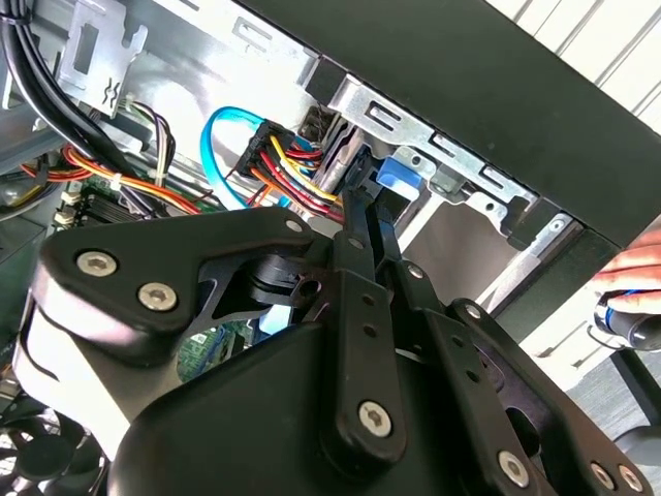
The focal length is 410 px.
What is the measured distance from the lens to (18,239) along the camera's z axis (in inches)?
12.38

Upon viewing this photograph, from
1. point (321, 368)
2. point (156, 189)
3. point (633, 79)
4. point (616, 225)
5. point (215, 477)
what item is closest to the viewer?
point (215, 477)

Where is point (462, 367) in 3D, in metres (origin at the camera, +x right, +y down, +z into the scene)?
(0.028, 0.025, 0.085)

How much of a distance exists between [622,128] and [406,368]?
0.11 m

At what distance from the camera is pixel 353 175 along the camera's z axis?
16.7cm

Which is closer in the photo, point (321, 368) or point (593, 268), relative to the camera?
point (321, 368)

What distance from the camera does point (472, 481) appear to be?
0.06m

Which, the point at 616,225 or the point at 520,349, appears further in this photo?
the point at 616,225

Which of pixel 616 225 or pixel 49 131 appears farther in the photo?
pixel 49 131

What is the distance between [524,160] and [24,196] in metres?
0.34

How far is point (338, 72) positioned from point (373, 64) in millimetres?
12

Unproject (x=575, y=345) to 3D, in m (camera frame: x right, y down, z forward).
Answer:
(0.246, 0.100, 0.404)

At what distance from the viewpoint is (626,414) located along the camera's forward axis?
1.68m

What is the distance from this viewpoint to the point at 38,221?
336mm

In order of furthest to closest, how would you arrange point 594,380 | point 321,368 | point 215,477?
point 594,380 → point 321,368 → point 215,477

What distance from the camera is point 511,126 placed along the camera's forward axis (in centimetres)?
12.9

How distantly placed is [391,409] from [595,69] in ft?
1.04

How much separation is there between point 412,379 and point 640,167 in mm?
113

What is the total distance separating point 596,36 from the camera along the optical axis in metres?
0.27

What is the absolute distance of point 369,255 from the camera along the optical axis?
4.76 inches

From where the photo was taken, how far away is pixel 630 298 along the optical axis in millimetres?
334

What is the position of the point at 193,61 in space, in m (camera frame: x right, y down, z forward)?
(-0.093, -0.127, 0.279)

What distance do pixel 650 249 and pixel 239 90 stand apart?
1.108 ft
